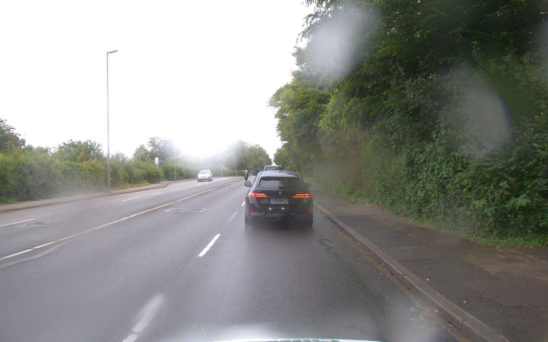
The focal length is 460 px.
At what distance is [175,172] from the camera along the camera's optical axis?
75.4 m

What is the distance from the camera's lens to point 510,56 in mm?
9934

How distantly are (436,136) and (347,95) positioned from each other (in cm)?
376

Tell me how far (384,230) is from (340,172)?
12.7 m

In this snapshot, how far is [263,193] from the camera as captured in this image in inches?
457

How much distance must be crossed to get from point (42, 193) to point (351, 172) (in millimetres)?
17029

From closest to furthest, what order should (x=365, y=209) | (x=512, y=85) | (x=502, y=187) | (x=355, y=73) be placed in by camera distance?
(x=502, y=187), (x=512, y=85), (x=355, y=73), (x=365, y=209)

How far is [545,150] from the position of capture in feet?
28.1

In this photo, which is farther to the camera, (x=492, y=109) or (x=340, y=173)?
(x=340, y=173)

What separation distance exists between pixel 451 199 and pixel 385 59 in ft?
15.4

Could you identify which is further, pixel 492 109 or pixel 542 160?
pixel 492 109

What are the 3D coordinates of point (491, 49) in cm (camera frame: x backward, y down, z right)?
(-1076, -265, 497)

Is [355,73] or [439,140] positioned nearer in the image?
[439,140]

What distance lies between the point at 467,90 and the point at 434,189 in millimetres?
2302

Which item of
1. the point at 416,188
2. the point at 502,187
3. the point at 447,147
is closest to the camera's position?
the point at 502,187

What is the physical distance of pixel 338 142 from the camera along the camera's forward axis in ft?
76.9

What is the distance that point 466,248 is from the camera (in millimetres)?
8470

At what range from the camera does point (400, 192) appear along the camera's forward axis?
44.5ft

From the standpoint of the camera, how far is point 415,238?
381 inches

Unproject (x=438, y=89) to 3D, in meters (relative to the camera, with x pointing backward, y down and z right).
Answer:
(-10.85, -1.77, 3.77)

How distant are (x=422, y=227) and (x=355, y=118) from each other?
4805mm

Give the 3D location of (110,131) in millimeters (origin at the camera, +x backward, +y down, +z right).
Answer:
(-34103, -2576, -12477)

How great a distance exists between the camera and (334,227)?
11.7 m
